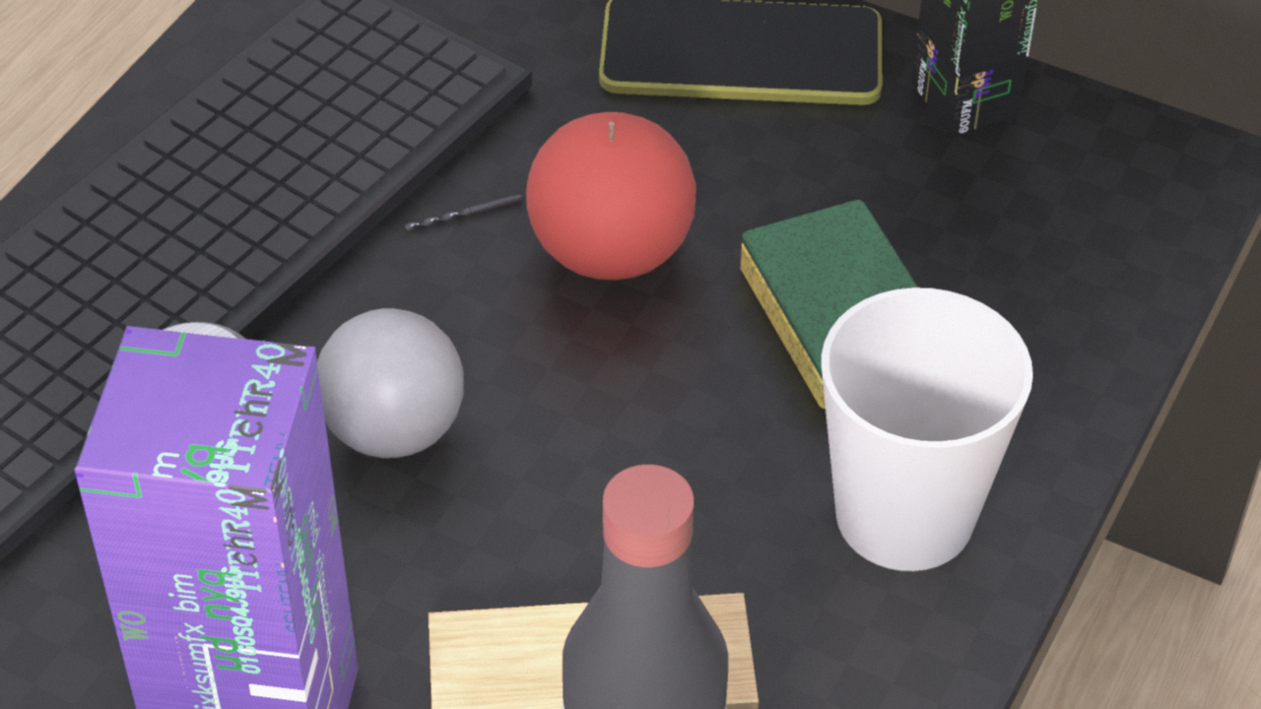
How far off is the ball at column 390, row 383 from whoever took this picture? In camera coordinates, the ball at column 390, row 383 has a depth of 109.1cm.
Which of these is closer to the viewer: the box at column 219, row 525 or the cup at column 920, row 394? Of the box at column 219, row 525 and the cup at column 920, row 394, the one in front from the camera's view is the box.
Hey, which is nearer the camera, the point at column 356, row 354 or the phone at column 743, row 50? From the camera's viewpoint, the closer of the point at column 356, row 354 and the phone at column 743, row 50 is the point at column 356, row 354.
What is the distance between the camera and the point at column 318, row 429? Along the camera's viewing axis, the point at column 318, row 429 is 92.9cm out.
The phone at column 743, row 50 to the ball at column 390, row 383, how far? The direct distance between the phone at column 743, row 50 and the ball at column 390, row 383 works out to 32.0cm.
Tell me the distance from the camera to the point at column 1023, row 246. Relative to the camera, the point at column 1023, row 246 sits at a depth of 122.8cm.
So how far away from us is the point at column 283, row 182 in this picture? The depth of the point at column 283, row 182 is 123.4cm.
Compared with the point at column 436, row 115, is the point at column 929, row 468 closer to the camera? Yep.
